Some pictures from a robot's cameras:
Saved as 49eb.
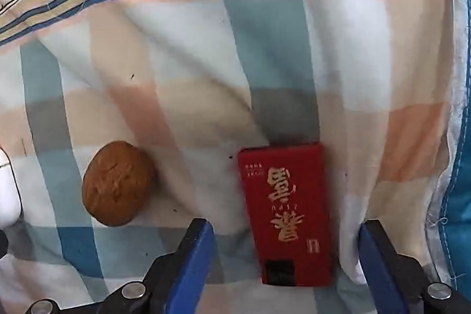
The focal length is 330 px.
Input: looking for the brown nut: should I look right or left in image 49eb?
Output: left
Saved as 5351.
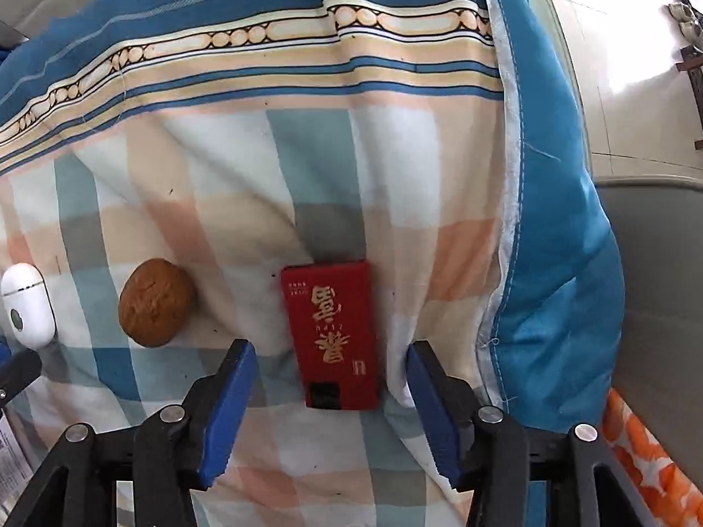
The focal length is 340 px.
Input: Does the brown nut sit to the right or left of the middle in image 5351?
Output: left
